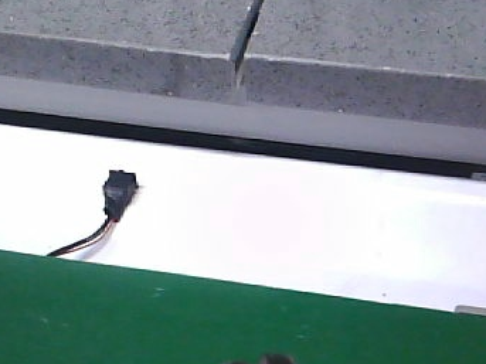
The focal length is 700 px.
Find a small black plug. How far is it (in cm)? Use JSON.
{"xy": [121, 184], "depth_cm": 50.7}
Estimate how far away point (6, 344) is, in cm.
35.2
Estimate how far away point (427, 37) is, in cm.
48.1
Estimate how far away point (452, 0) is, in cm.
51.1
